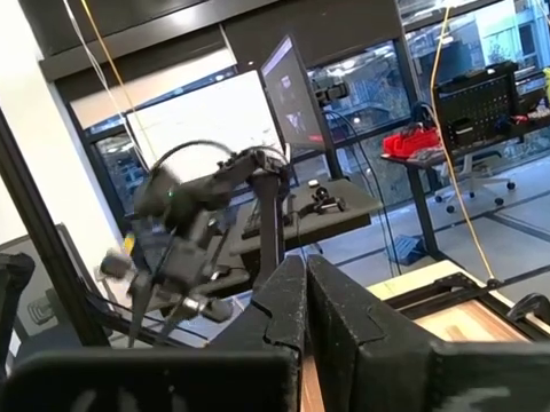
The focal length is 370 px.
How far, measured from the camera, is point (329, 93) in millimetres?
1297

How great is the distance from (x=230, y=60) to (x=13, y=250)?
7.677 ft

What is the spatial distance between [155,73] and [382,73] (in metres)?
2.123

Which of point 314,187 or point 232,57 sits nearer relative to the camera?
point 314,187

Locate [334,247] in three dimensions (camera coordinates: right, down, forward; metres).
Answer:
(0.547, 0.387, 3.461)

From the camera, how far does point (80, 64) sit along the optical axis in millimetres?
3286

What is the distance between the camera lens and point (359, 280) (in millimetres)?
2763

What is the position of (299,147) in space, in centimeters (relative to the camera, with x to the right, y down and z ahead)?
(8.3, -19.9, 125.8)

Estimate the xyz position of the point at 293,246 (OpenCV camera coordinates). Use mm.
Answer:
(54, 115, 1060)

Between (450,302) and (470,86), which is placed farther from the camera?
(470,86)

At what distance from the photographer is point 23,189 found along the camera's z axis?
0.635 metres

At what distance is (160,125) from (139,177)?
2.088 feet

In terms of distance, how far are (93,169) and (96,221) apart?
511mm

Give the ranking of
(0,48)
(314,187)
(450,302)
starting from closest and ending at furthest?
(450,302) < (314,187) < (0,48)

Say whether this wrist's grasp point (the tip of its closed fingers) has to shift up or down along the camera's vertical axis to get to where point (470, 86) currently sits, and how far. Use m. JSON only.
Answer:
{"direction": "up", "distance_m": 0.696}

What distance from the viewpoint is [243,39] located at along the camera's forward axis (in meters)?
3.408

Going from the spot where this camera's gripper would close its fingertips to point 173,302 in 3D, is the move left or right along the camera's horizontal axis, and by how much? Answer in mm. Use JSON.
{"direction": "left", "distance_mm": 144}

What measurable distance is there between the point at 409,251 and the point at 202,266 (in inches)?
101.52

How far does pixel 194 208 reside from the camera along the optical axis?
51.6 cm

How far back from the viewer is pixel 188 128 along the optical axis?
3190mm

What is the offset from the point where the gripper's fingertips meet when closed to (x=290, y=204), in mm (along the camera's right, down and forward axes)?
(43, -25, 1142)

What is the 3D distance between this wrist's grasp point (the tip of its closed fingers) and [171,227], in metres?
0.414

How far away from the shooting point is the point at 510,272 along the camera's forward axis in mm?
2250

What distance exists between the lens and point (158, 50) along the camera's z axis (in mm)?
3350

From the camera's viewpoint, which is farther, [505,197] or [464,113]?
[505,197]

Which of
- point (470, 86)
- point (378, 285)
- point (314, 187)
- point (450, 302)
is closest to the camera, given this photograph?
point (450, 302)

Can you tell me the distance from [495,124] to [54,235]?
90.91 inches
